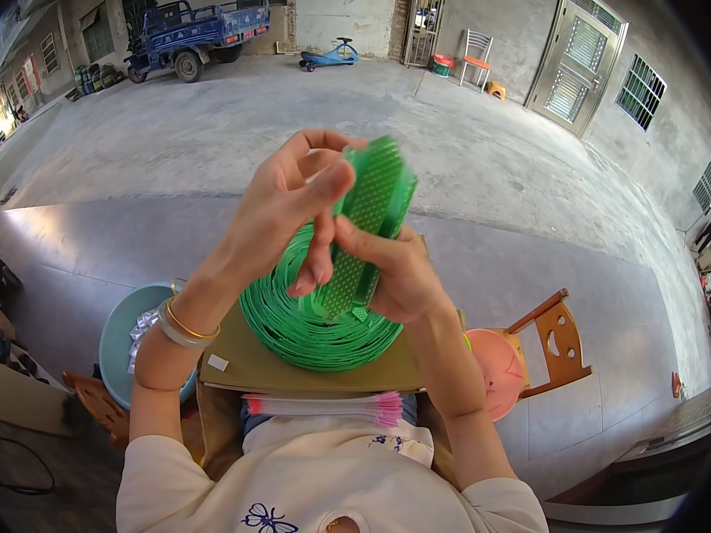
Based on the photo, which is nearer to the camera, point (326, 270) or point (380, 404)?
point (326, 270)

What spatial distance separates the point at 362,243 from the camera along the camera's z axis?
0.584 feet

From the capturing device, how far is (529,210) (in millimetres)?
1550

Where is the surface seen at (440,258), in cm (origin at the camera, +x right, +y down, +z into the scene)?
(40.2, -3.7, 124.0)

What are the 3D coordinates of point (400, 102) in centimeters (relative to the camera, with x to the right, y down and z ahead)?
(44.3, -152.7, 220.5)

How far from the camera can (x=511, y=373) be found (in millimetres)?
631

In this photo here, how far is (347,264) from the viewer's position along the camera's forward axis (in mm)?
200

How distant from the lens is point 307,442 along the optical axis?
11.53 inches

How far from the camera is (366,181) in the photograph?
173 mm

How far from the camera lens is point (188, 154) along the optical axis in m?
1.545

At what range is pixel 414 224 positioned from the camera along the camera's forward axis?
4.321 ft

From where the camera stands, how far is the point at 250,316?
42.0 cm

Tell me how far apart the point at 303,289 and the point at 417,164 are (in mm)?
1677

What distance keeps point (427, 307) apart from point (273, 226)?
12.5 centimetres

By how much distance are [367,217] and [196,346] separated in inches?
7.30

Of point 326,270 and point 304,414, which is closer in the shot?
point 326,270

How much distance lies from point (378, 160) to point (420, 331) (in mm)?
146

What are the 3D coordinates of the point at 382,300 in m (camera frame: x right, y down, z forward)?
(0.021, 0.026, 0.210)

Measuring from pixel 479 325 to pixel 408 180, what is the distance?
103.7 centimetres

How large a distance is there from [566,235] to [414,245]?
191.4 centimetres
